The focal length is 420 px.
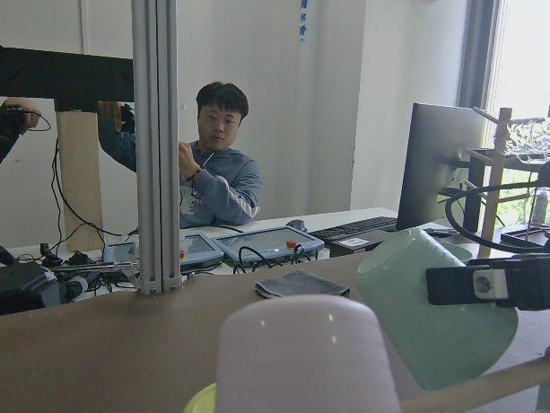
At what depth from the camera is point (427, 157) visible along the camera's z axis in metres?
1.059

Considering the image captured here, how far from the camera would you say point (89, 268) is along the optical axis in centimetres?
95.4

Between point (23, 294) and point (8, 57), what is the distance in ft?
2.310

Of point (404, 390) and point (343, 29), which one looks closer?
point (404, 390)

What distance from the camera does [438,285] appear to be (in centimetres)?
25.3

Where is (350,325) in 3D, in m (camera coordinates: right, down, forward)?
(0.023, 0.037, 0.128)

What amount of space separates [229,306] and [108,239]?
29.17 inches

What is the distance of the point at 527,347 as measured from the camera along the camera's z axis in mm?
579

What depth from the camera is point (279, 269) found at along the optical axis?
2.758 feet

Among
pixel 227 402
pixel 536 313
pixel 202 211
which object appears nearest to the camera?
pixel 227 402

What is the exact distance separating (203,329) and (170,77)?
1.248 ft

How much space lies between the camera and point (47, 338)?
56.8 cm

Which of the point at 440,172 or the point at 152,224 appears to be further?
the point at 440,172

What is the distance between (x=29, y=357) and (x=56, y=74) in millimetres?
844

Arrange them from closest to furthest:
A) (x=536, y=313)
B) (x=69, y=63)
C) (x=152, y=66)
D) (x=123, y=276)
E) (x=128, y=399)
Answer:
(x=128, y=399)
(x=152, y=66)
(x=536, y=313)
(x=123, y=276)
(x=69, y=63)

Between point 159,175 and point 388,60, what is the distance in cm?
216.9

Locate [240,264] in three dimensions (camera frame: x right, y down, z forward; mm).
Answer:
(-89, 152, 1093)

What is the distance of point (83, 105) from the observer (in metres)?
1.149

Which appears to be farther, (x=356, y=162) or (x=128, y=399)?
(x=356, y=162)

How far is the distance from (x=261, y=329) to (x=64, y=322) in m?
0.585

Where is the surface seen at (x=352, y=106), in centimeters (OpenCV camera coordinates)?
(45.2, -58.6, 244.2)

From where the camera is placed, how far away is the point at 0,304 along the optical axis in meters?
0.661

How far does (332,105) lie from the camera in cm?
255.3
